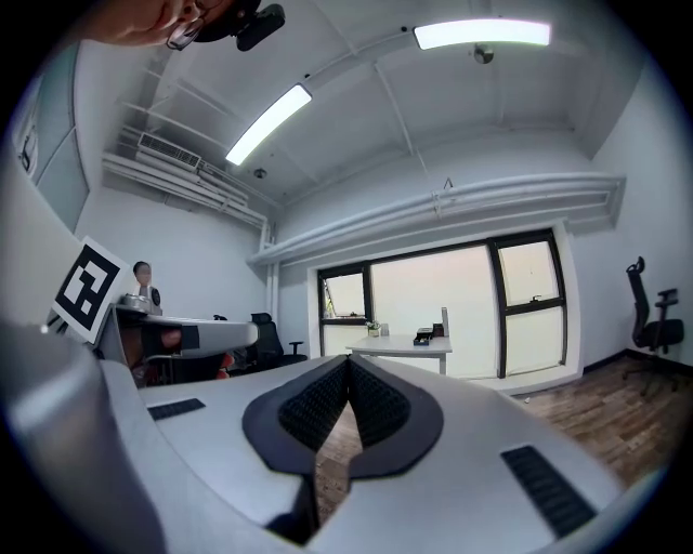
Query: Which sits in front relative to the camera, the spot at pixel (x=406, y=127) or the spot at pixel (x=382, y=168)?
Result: It's the spot at pixel (x=406, y=127).
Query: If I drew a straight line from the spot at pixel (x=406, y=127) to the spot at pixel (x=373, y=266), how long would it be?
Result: That's roughly 191cm.
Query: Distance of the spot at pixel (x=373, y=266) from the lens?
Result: The depth is 241cm.
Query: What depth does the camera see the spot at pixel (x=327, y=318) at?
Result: Roughly 267cm from the viewpoint.
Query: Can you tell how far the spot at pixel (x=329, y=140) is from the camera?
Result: It's roughly 184cm from the lens.
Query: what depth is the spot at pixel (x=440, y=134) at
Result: Its depth is about 162cm.
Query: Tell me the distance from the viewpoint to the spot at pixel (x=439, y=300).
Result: Maybe 190cm.
